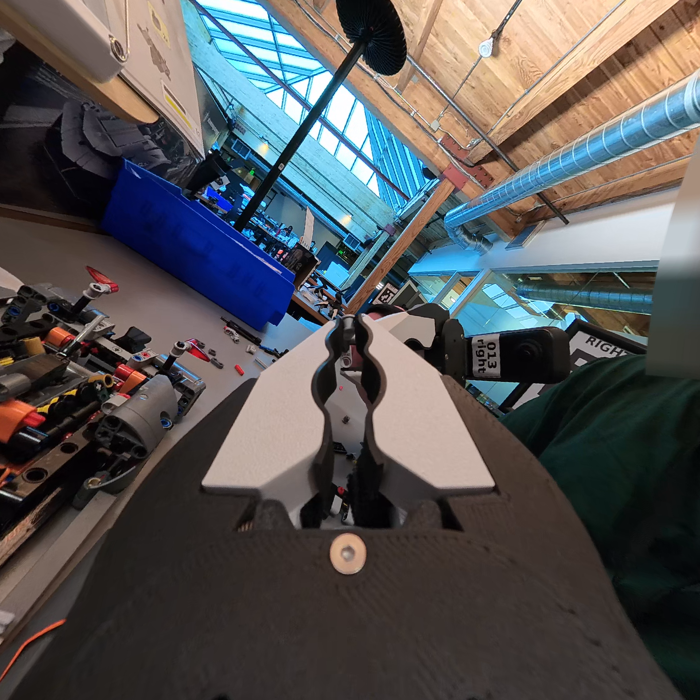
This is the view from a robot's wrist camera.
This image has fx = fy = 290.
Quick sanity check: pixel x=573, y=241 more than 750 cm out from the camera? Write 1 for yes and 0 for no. 0
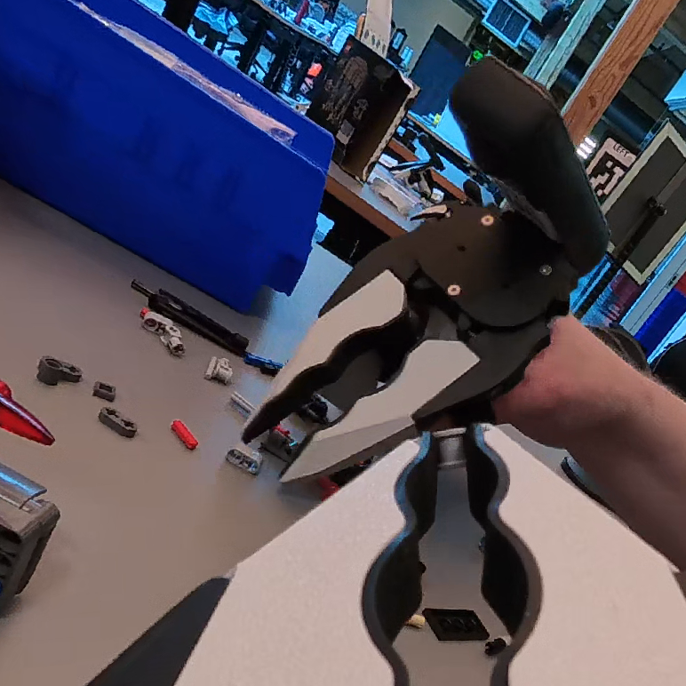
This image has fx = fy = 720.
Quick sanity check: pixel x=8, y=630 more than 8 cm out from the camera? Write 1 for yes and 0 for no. 1
